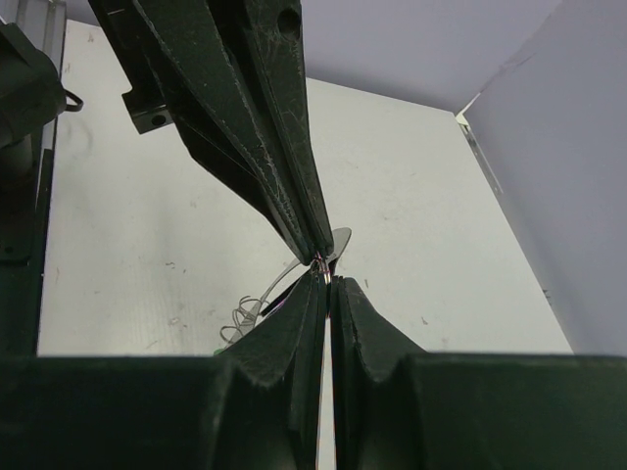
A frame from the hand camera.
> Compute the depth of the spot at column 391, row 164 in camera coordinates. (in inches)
about 27.6 in
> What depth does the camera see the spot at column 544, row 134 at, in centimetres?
about 74.7 cm
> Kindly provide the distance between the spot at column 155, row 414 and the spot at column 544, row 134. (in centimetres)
about 85.8 cm
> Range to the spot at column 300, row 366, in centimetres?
about 8.6 cm
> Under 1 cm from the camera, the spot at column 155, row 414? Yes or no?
no
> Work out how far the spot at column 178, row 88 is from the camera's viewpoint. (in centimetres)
about 15.4 cm
